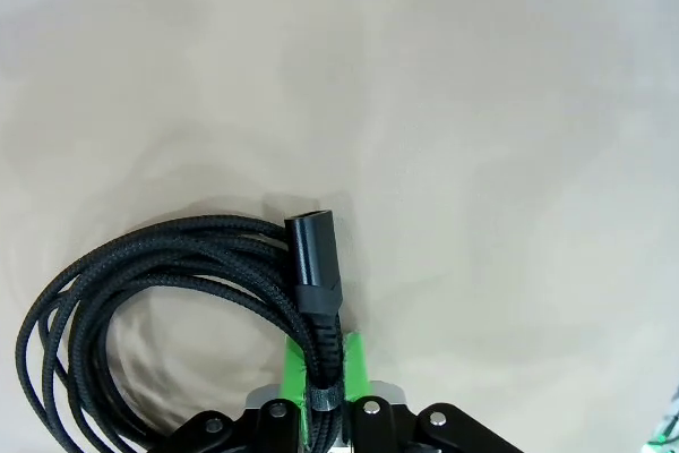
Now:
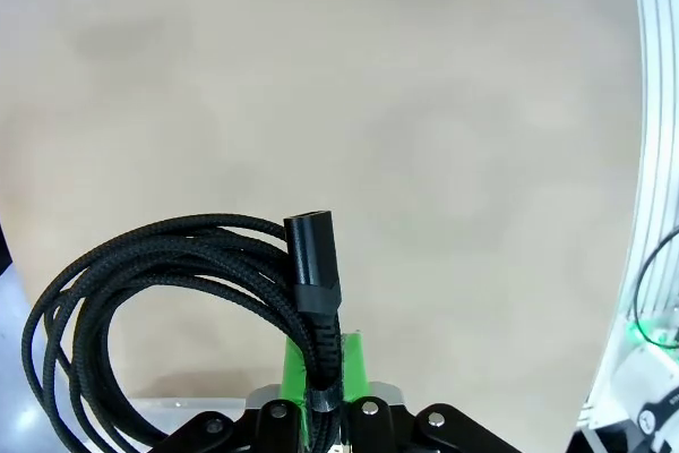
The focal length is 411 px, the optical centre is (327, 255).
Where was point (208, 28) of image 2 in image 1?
[70, 82]
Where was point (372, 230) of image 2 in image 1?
hidden
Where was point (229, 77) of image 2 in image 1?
[107, 190]
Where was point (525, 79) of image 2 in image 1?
[632, 215]
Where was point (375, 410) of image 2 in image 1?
on the gripper
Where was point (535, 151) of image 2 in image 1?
[616, 318]
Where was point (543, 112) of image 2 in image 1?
[640, 263]
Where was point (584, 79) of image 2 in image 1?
out of view
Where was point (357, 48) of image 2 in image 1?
[376, 145]
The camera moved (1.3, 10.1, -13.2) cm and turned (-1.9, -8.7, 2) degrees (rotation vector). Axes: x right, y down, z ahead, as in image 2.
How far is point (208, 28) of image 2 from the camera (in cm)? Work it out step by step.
In image 1: (70, 82)
Lens distortion: too large to triangulate
Estimated depth ~ 25.0 cm
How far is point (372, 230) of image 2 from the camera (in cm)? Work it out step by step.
In image 1: hidden, so can't triangulate
Estimated depth ~ 31.1 cm
